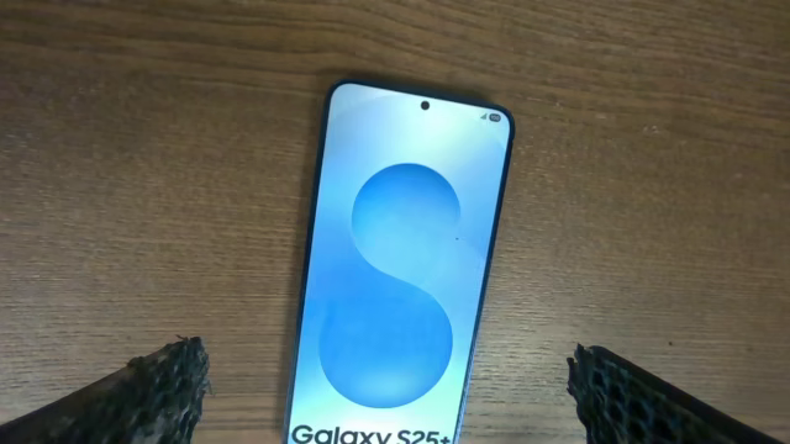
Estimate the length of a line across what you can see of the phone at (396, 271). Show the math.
True size ~ 7.5 cm
Edge pixels: (305, 259), (483, 283)
Apparent size = sqrt((483 - 305)**2 + (283 - 259)**2) = 180 px
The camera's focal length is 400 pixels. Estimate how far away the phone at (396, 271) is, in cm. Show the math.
Depth = focal length * true size / apparent size = 400 * 7.5 / 180 = 16.7 cm
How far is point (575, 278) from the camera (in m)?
0.186
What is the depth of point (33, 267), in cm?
14.9
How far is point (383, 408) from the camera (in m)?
0.172
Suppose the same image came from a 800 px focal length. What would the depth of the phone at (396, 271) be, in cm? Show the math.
Depth = focal length * true size / apparent size = 800 * 7.5 / 180 = 33.3 cm
